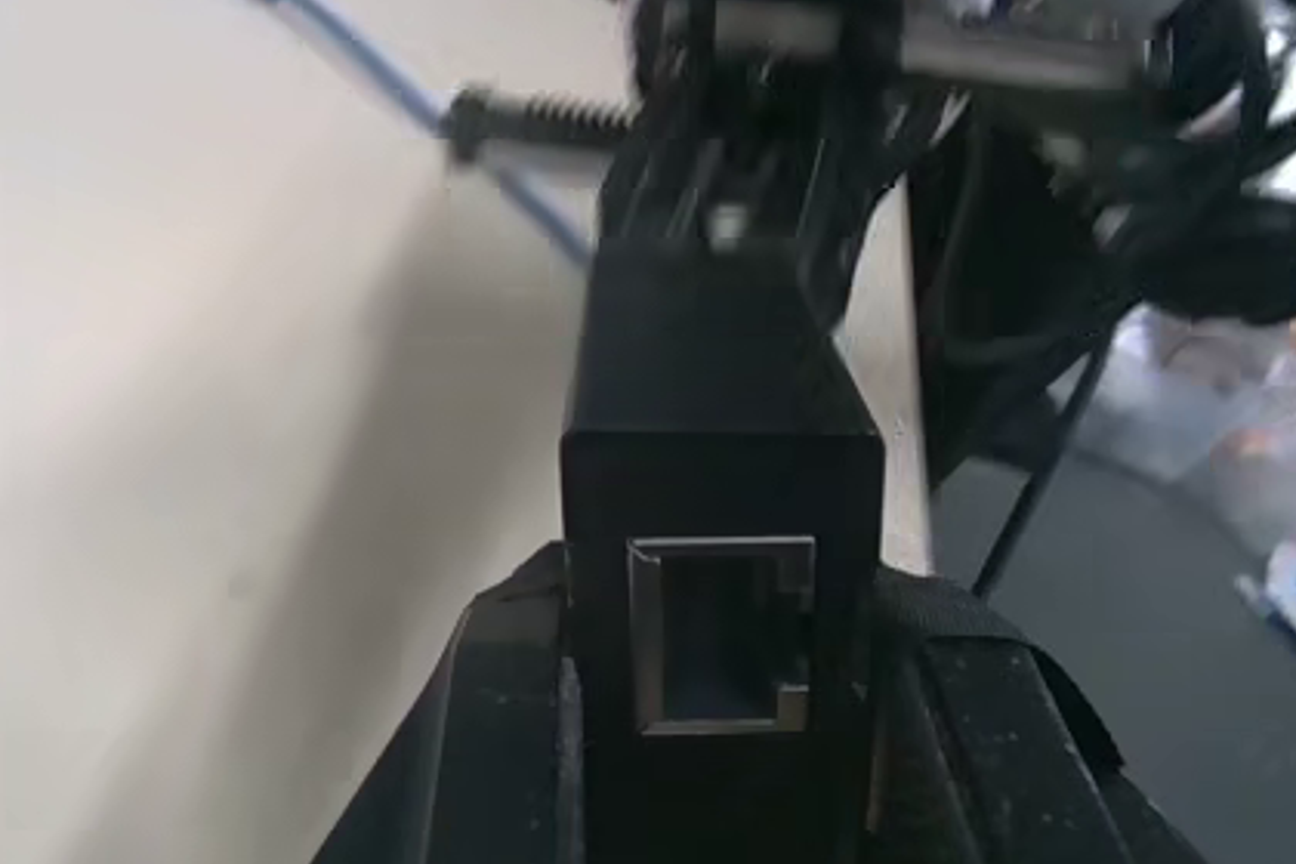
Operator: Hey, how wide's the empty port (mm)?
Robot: 11 mm.
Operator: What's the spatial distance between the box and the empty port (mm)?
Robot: 9 mm.
